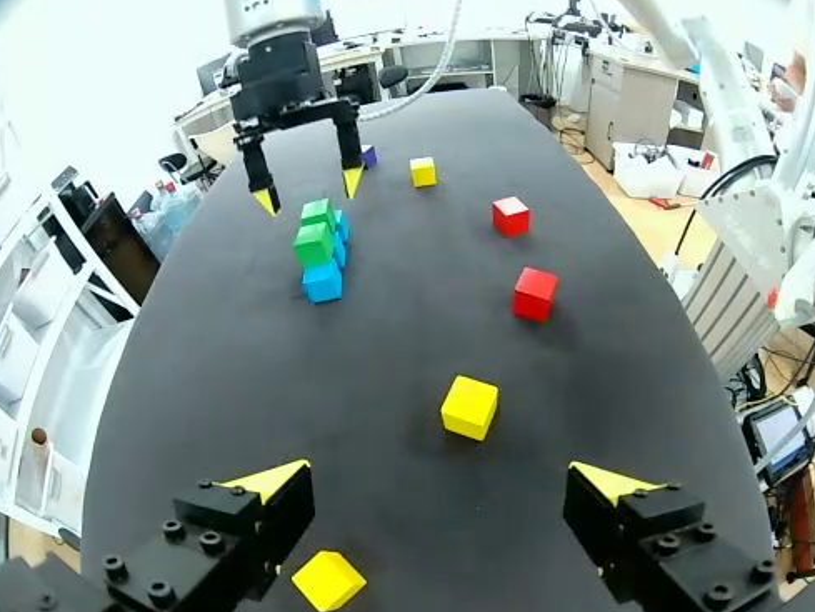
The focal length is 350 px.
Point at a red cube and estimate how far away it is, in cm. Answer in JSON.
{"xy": [534, 290], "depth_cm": 28.0}
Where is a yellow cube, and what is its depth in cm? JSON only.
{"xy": [467, 411], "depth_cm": 22.7}
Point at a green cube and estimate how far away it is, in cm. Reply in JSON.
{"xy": [312, 244], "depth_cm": 30.5}
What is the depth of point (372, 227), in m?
0.403
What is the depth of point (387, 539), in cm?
20.8
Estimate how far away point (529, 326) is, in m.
0.298
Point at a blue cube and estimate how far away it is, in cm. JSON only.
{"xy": [324, 280], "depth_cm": 31.8}
